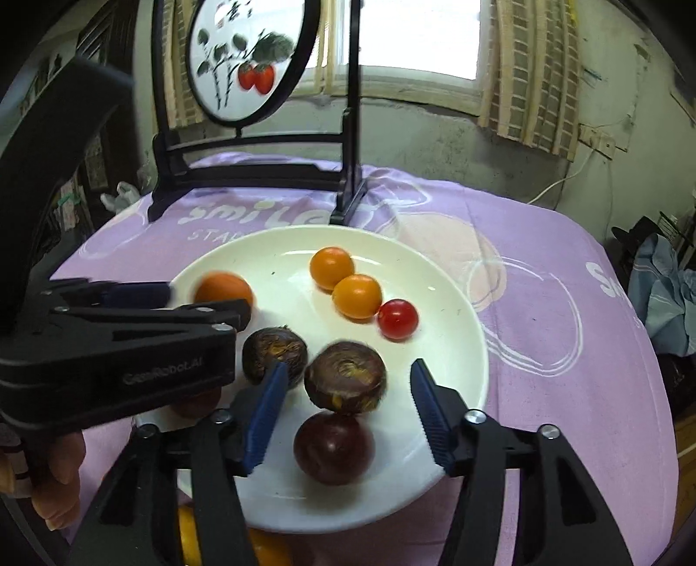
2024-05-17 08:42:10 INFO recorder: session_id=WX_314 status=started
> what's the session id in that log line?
WX_314
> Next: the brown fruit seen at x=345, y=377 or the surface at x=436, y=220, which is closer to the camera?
the brown fruit seen at x=345, y=377
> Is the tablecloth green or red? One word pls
Purple
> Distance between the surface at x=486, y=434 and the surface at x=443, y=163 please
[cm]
~96.1 cm
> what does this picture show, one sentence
Gripper jaws are positioned over a white plate of small round fruits and vegetables on a table in a room with a window.
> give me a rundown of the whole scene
A white plate with orange, red and dark brown or purple round produce sits on a purple tablecloth, with black gripper jaws with blue tips reaching over it. Another black gripper arm comes in from the left, with a hand visible below it. Behind the plate are a black-framed oval stand with red fruit painted on it and a bright window with striped curtains.
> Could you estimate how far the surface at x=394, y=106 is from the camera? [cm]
~72.9 cm
